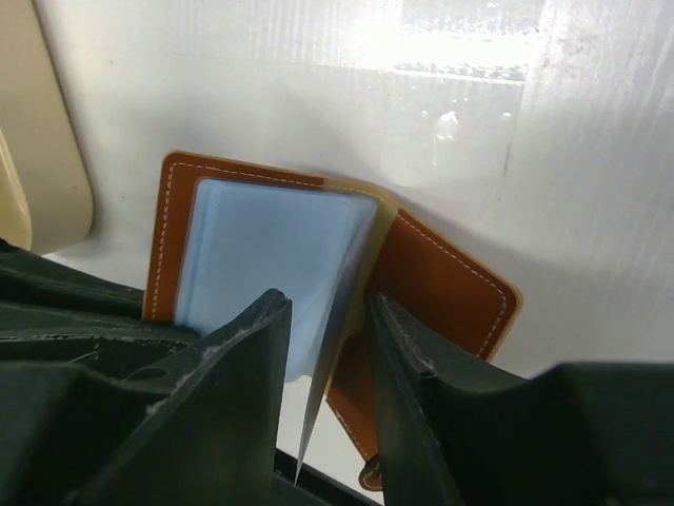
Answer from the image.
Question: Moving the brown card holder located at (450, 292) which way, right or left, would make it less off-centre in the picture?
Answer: Left.

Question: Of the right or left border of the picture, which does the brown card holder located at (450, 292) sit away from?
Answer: Left.

